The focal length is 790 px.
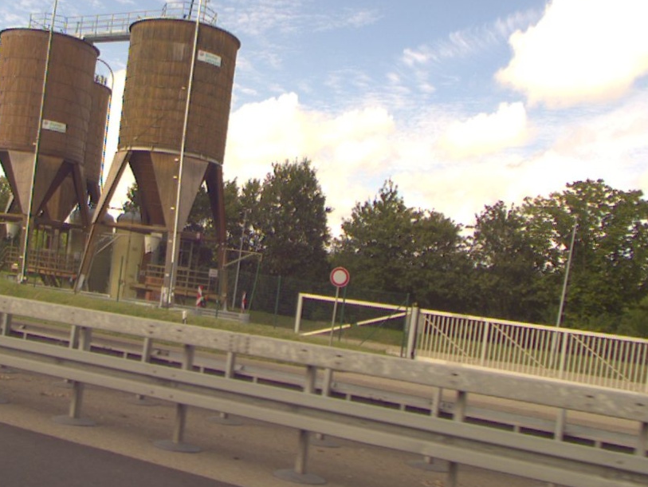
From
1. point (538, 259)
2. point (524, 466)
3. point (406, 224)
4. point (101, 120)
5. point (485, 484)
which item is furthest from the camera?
point (101, 120)

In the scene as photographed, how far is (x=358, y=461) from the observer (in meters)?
8.66

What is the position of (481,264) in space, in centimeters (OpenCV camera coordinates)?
(945, 130, 5047)

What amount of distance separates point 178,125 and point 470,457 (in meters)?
37.9

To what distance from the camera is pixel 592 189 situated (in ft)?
161

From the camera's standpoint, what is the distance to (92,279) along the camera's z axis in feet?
170

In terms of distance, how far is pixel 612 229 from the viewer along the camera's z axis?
1861 inches

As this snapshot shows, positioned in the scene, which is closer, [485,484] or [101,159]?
[485,484]

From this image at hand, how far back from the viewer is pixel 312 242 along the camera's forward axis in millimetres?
57538

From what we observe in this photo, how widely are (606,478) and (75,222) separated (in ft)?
164

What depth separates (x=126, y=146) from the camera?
42968 millimetres

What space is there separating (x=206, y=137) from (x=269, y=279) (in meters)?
17.6

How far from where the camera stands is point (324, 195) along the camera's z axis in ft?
197

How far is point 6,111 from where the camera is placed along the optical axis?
46.6 m

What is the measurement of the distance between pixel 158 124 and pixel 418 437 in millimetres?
37794

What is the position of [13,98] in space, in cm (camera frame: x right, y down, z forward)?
(-1898, -859, 4652)

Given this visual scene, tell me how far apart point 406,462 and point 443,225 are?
142 feet

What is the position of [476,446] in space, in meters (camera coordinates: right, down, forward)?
(1.17, 1.54, 6.35)

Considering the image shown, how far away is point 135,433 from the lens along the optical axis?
807cm

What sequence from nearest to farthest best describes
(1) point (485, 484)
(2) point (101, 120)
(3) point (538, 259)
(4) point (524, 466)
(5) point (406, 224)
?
1. (4) point (524, 466)
2. (1) point (485, 484)
3. (3) point (538, 259)
4. (5) point (406, 224)
5. (2) point (101, 120)

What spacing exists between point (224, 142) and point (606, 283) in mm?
22679

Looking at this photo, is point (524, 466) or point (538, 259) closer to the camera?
point (524, 466)

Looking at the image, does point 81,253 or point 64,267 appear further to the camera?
point 64,267
